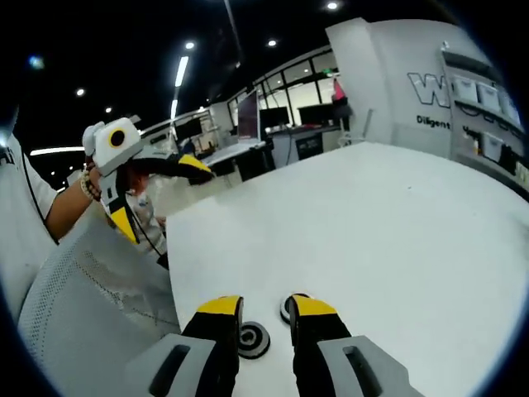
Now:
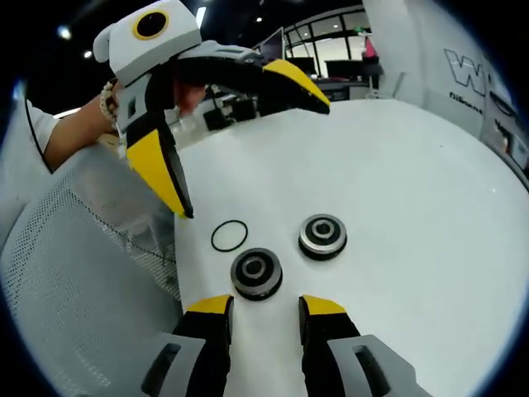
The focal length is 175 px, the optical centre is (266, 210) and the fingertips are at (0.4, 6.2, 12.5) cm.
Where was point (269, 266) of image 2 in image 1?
[259, 335]
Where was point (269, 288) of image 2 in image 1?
[261, 350]
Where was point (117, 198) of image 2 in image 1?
[113, 265]
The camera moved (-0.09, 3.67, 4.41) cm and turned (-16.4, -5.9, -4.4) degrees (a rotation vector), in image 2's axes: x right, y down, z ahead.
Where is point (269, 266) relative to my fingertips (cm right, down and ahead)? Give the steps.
In image 1: (259, 335)
Lens distortion: too large to triangulate
Depth: about 13.2 cm
Right of the camera: about 0.2 cm
Down from the camera: about 4.4 cm
From the fingertips = (right, down, depth) - fingertips = (0.2, 4.4, 13.2) - (0.4, 6.2, 12.5) = (-0.2, -1.8, 0.7) cm
Is that point where the fingertips would close? maybe
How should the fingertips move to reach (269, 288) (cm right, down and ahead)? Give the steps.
In image 1: (261, 350)
Lens distortion: too large to triangulate
Depth: about 12.2 cm
Right of the camera: about 0.2 cm
Down from the camera: about 5.9 cm
From the fingertips = (right, down, depth) - fingertips = (0.2, 5.9, 12.2) - (0.4, 6.2, 12.5) = (-0.2, -0.3, -0.3) cm
Is that point where the fingertips would close? yes
